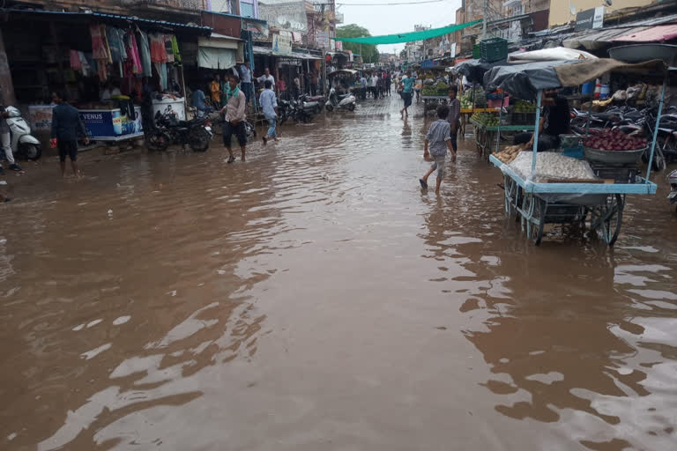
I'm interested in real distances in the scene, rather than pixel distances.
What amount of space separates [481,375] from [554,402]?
47 cm

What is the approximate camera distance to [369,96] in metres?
40.6

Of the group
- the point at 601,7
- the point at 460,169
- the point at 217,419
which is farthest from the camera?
the point at 601,7

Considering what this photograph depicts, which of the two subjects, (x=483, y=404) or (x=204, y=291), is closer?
(x=483, y=404)

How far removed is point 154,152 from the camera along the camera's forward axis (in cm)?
1348

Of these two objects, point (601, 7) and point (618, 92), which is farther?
point (601, 7)

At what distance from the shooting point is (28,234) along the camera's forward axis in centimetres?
657

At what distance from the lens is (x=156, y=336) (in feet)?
12.8

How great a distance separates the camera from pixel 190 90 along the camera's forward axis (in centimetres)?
1898

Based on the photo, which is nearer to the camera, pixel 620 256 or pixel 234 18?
pixel 620 256

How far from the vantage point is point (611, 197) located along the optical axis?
215 inches

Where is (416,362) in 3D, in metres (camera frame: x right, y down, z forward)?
(0.55, 0.97, 3.44)

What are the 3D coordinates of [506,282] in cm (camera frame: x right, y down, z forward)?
(163, 55, 472)

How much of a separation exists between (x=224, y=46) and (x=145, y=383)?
16542 millimetres

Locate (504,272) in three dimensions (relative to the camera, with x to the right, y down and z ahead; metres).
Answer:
(1.69, 0.48, 4.95)

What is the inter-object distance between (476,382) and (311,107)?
64.0 feet

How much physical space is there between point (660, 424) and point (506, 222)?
13.4ft

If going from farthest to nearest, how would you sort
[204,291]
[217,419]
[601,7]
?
[601,7] → [204,291] → [217,419]

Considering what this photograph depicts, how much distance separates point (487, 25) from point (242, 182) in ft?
69.8

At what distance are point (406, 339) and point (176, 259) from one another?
117 inches

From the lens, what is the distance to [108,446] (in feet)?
9.03

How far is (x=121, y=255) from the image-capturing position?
5.67 meters

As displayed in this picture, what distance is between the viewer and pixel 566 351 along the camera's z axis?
351 cm
